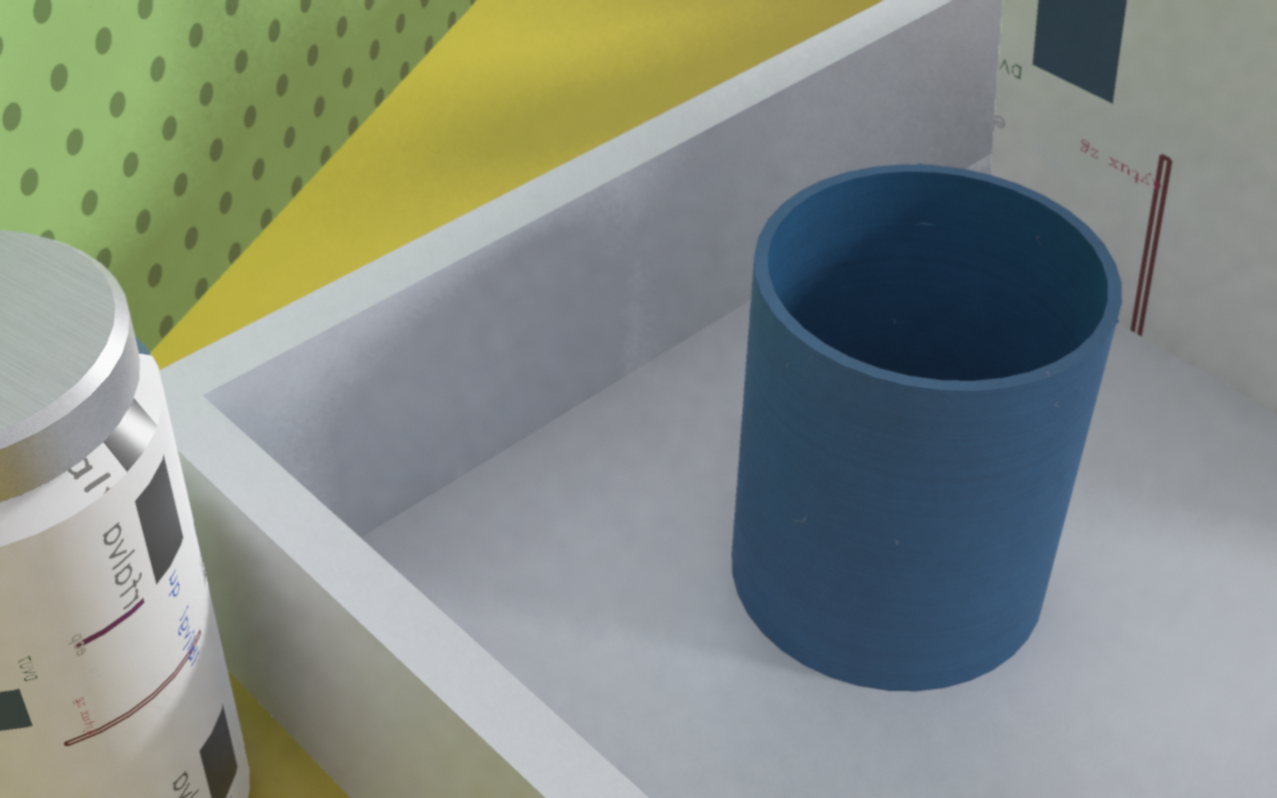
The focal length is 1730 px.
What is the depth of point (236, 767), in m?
0.378
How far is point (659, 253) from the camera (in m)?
0.482
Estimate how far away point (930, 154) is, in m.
0.560
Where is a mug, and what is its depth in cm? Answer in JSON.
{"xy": [903, 471], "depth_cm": 36.9}
